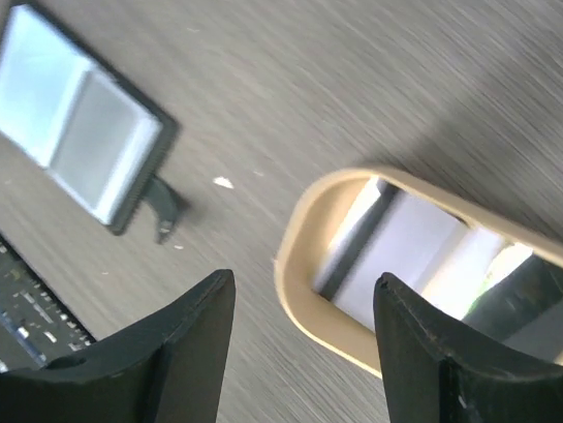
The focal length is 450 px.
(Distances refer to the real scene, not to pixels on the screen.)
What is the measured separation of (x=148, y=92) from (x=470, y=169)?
0.701ft

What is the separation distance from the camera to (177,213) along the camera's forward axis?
1.050 ft

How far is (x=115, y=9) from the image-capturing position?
1.010ft

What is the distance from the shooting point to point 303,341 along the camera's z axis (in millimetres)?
302

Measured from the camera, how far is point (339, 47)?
0.831ft

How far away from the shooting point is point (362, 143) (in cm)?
25.9

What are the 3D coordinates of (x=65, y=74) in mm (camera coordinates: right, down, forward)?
(-150, -95, 324)

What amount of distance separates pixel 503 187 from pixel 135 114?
9.23 inches

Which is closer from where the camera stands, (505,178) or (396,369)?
(396,369)

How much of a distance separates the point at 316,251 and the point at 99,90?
187 millimetres

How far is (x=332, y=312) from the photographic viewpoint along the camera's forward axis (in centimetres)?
26.6

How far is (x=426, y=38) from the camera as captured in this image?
234 mm

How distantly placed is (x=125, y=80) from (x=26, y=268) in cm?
19.9

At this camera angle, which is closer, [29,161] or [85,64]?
[85,64]

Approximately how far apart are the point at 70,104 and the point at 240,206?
144 millimetres

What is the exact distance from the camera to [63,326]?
0.395 meters

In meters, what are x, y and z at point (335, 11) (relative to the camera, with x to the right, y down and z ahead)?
(0.030, -0.111, 0.250)

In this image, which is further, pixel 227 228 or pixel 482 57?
pixel 227 228

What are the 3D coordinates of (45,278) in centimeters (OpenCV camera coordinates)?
(-20.0, 5.8, 39.1)

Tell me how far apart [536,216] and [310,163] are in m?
0.130

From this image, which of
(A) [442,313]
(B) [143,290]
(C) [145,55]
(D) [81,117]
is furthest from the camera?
(B) [143,290]

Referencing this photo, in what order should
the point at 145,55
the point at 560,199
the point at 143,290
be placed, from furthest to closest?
the point at 143,290, the point at 145,55, the point at 560,199

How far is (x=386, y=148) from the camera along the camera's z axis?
0.832 feet
